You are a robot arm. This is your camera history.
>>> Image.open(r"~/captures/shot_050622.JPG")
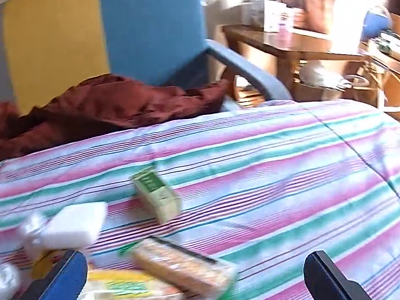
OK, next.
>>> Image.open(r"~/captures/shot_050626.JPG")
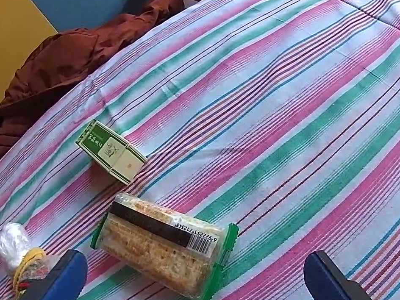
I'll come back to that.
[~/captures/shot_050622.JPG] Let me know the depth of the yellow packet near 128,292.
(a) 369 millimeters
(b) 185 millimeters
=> b
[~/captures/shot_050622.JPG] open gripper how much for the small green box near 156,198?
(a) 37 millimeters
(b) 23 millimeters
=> a
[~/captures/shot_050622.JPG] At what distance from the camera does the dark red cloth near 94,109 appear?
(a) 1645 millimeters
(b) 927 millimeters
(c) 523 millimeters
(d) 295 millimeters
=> c
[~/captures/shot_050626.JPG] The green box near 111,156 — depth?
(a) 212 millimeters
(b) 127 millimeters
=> a
